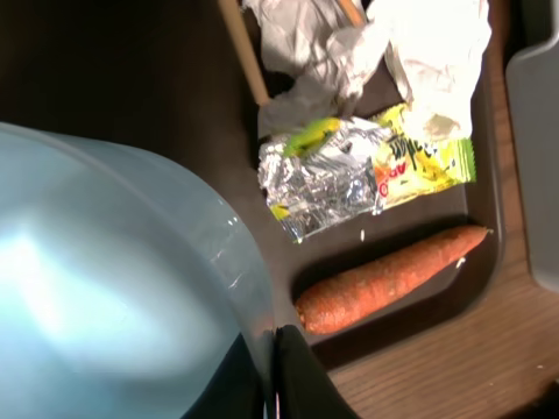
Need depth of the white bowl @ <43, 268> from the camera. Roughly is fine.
12cm

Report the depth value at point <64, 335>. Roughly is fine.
12cm

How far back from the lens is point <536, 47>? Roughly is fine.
22cm

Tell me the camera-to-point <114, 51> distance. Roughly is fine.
17cm

